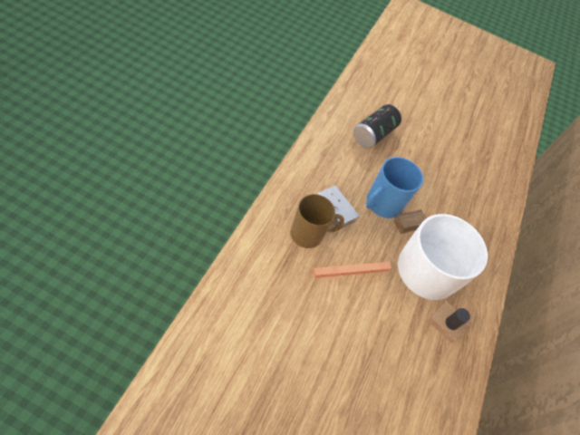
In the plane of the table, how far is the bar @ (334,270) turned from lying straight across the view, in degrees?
11

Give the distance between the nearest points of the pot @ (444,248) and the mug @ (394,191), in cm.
6.7

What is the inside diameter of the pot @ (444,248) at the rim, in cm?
13.5

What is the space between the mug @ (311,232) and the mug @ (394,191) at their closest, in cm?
8.0

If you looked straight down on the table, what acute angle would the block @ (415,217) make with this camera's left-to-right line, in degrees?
21

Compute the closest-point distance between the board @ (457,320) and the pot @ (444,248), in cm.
0.8

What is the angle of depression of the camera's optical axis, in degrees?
56

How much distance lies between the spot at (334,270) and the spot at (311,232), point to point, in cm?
9.5

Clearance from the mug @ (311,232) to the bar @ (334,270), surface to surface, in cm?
5.2

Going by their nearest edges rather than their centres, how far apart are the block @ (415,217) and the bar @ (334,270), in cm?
8.9

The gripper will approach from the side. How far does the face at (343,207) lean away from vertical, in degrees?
89

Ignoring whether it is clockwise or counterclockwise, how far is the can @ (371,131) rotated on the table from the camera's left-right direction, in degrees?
47

